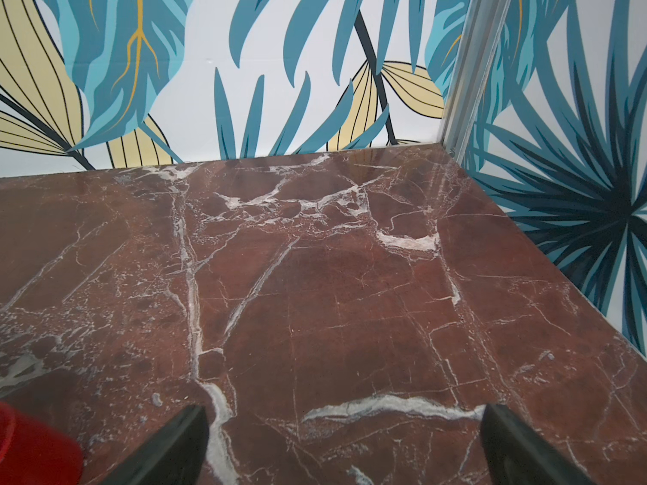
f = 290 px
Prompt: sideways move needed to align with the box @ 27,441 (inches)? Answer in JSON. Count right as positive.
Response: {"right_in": -5.6}

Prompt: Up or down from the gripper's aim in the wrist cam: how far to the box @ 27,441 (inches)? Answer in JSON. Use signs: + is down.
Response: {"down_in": 1.6}

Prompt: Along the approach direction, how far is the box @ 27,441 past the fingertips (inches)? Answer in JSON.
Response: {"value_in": 0.7}

